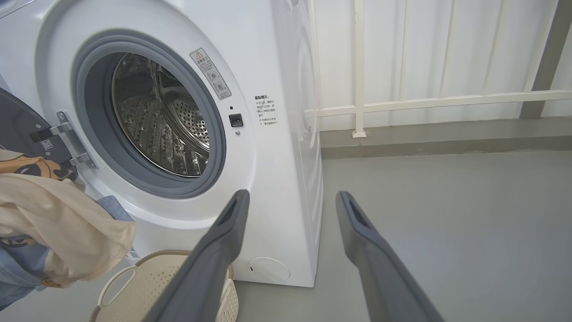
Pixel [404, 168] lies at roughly 96.1 centimeters from the camera.
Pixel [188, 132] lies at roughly 80.5 centimeters from the camera.
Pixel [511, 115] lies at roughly 104.4 centimeters from the camera.
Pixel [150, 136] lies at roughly 69.4 centimeters from the camera.
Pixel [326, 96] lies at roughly 110.0 centimeters from the camera.
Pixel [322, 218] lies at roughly 77.7 centimeters from the camera.
